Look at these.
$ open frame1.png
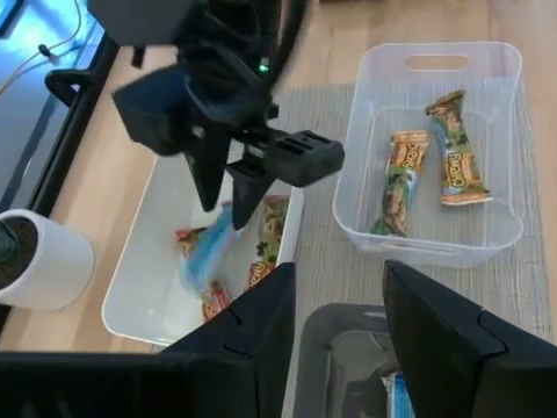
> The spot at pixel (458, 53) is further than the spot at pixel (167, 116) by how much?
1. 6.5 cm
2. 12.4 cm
2
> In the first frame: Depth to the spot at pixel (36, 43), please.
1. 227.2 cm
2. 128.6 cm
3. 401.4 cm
1
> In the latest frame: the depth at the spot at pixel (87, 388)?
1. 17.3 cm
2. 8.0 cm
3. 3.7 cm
3
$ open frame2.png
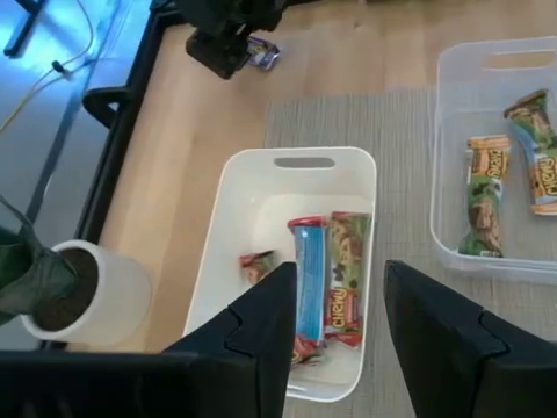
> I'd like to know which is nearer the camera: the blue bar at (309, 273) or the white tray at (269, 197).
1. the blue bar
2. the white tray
1
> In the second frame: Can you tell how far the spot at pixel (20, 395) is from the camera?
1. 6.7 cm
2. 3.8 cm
2
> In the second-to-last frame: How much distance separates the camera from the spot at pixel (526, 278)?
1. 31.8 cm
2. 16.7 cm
1
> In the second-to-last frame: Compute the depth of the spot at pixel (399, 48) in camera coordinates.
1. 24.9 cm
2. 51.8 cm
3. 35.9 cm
3
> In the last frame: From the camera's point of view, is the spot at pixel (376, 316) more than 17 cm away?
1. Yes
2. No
1
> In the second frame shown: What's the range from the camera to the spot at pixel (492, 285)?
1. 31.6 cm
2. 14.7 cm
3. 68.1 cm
1
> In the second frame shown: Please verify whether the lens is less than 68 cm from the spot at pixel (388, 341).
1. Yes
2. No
1
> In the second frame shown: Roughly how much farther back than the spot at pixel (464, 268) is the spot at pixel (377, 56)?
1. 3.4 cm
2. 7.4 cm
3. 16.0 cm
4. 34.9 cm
3
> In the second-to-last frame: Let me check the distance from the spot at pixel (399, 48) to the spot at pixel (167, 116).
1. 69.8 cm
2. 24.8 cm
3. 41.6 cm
2
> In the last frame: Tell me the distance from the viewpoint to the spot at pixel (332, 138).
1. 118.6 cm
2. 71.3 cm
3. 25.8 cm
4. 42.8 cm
4
